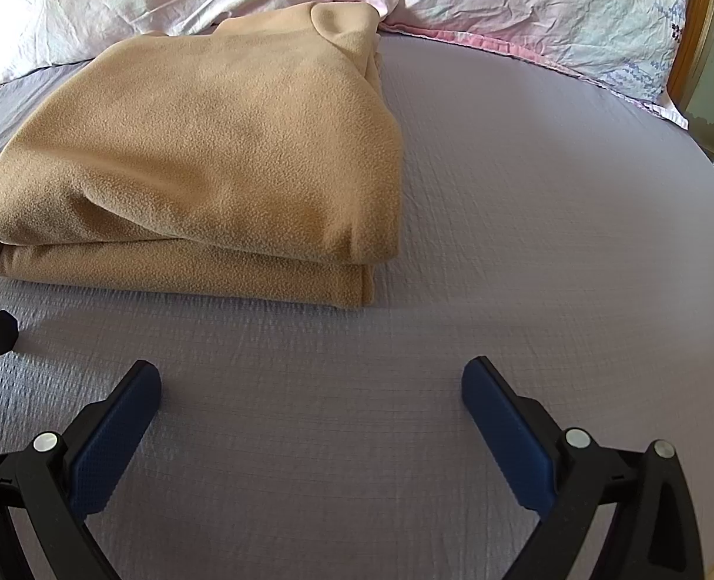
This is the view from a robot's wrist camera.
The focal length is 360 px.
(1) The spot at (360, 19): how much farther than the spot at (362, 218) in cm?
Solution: 8.1
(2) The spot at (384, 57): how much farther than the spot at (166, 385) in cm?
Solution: 15.7
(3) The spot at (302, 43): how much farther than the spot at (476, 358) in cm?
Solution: 4.3
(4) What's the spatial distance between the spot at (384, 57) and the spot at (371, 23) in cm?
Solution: 9.5
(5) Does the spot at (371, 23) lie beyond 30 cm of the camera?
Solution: no
